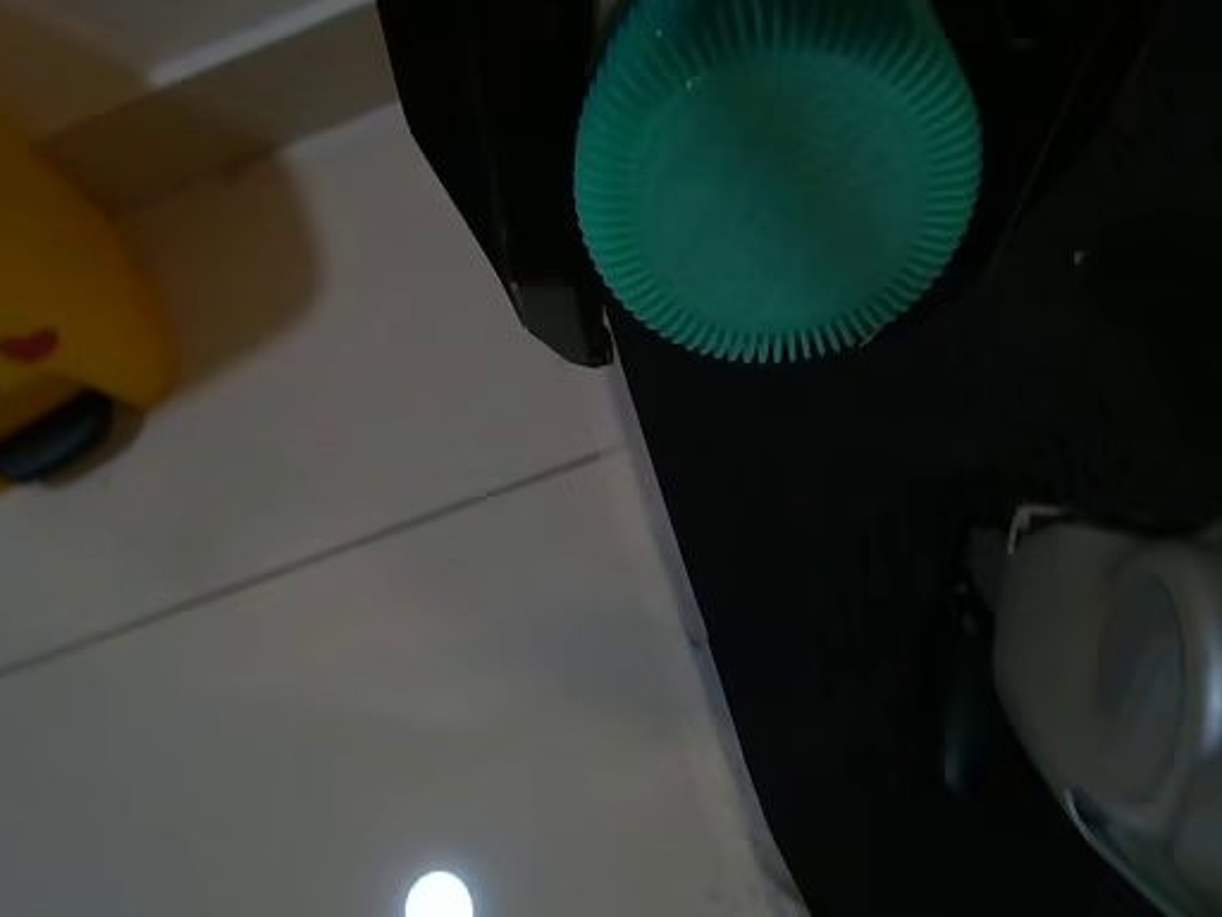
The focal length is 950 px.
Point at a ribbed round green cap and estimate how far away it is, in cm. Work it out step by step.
Position in the image: (779, 137)
Edges: (578, 143), (979, 143)
Span in pixels = 979 - 578 = 401 px
Physical span ≈ 2.9 cm
Distance from the camera = focal length · physical span / span in pixels = 950 · 2.9 / 401 = 6.9 cm
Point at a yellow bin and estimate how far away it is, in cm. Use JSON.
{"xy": [22, 325], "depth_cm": 49.4}
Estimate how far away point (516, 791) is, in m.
0.484
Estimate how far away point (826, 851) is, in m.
0.439
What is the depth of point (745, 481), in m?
0.501
